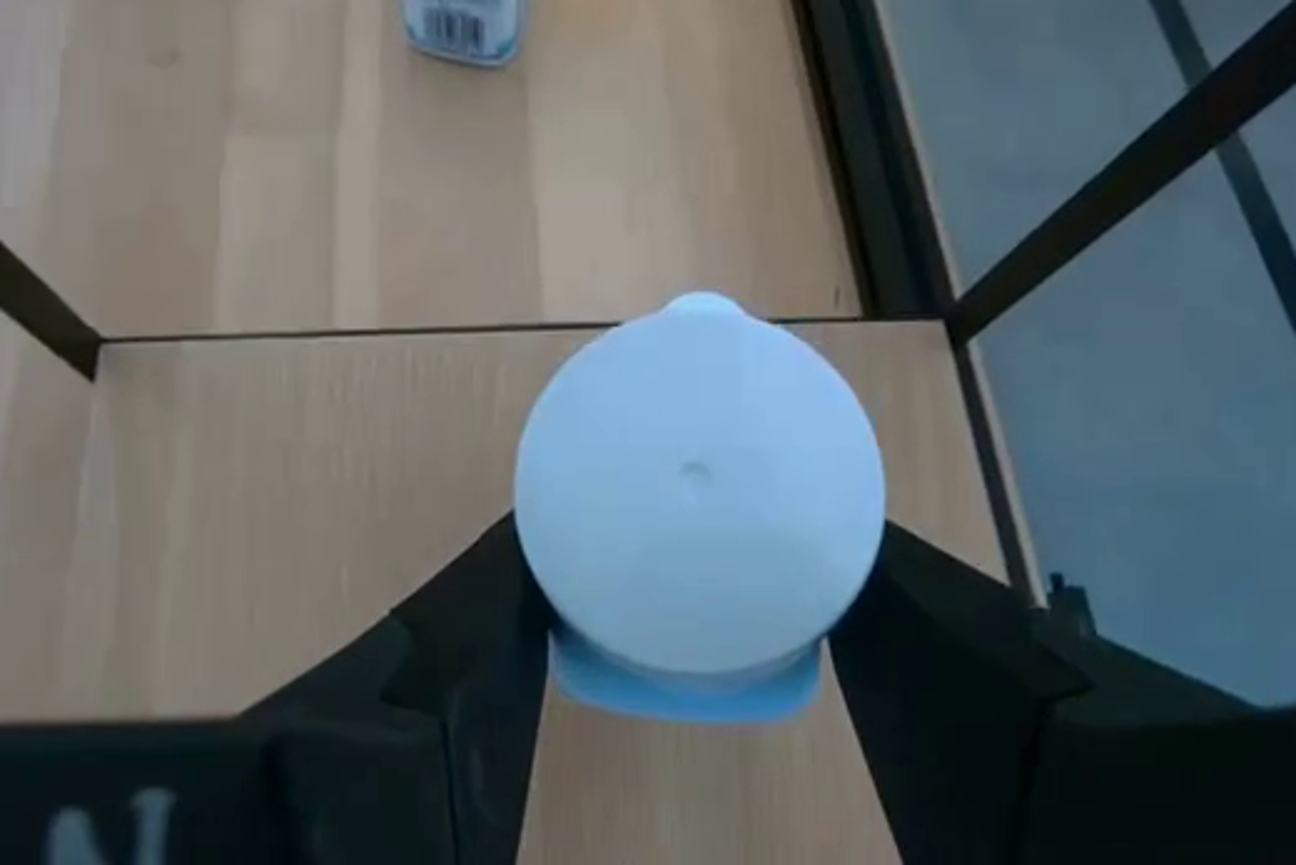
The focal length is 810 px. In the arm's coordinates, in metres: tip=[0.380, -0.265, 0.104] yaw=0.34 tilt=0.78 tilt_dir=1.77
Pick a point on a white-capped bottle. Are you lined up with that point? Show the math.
White-capped bottle: pixel (699, 507)
Spot straight below the gripper: (693, 549)
Gap right in the image ~ -0.006 m
Gap up in the image ~ -0.002 m
Image right, in the arm's axes = (cos(yaw), sin(yaw)) = (cos(0.34), sin(0.34)) = (0.943, 0.333)
Image up, in the arm's axes = (-sin(yaw), cos(yaw)) = (-0.333, 0.943)
Move = gap right * image right + gap up * image up = -0.006 * (0.943, 0.333) + (-0.002) * (-0.333, 0.943) = (-0.005, -0.004) m
New position = tip + move = (0.380, -0.265) + (-0.005, -0.004) = (0.375, -0.269) m
Length of the move = sqrt((-0.005)**2 + (-0.004)**2) = 0.006 m
Lined up (within 0.02 m)? 0.006 < 0.02, so yes
